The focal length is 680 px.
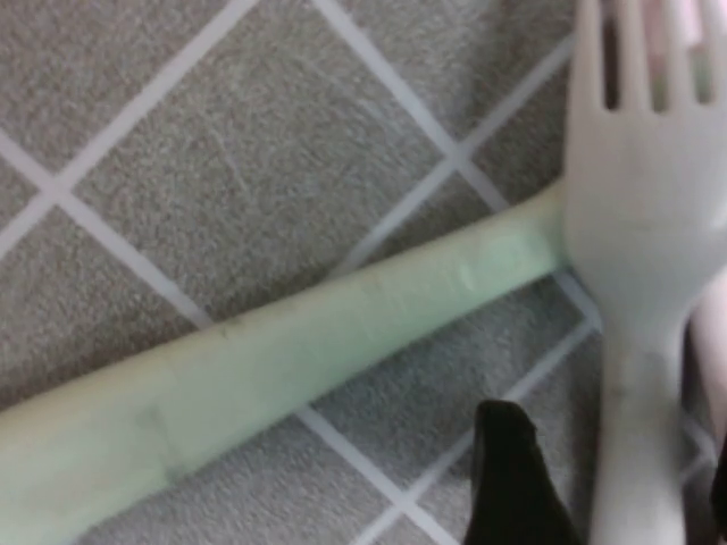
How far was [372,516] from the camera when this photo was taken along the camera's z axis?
115 millimetres

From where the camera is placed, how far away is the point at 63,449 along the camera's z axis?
9.1cm

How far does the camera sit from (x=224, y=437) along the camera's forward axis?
9.8 centimetres

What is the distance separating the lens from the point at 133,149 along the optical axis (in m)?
0.097

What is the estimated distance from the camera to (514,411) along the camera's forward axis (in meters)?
0.106

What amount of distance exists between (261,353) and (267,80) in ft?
0.128

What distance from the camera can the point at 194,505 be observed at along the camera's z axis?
0.109 meters

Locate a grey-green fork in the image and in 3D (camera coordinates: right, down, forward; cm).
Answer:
[641,227], at (4.0, -0.8, 9.8)

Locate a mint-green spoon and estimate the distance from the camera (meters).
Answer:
(262, 375), 0.098 meters

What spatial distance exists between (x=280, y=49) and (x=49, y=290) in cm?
4.8

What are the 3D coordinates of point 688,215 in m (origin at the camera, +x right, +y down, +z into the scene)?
(0.046, -0.009, 0.097)

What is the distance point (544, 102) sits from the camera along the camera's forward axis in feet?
0.348

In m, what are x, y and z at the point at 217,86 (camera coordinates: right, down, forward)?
(-0.020, -0.027, 0.097)

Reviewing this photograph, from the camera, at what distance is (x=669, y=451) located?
10.7 cm

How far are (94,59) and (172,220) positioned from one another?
2.4cm

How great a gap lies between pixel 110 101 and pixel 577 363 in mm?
84
